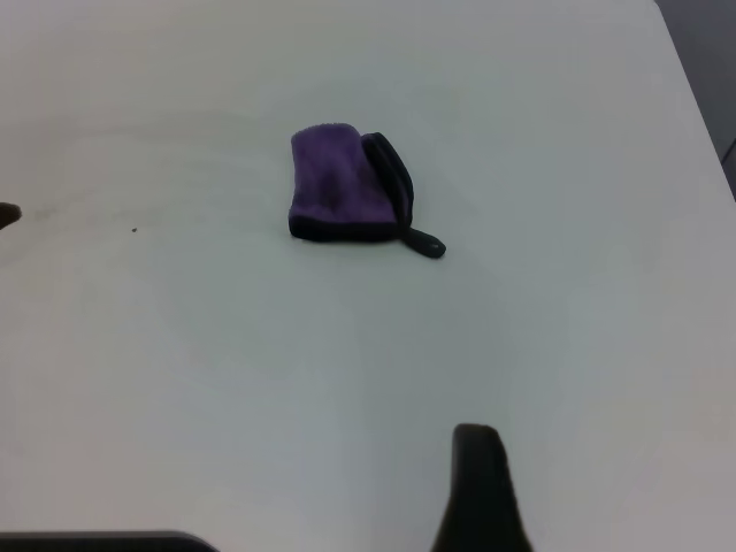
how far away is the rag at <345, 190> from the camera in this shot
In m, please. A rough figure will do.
0.58 m

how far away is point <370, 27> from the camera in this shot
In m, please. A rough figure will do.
0.73 m

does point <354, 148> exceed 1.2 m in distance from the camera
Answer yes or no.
No

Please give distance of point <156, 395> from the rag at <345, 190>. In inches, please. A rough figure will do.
9 in

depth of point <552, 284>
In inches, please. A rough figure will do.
22 in

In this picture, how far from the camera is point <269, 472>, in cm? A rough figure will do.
47 cm

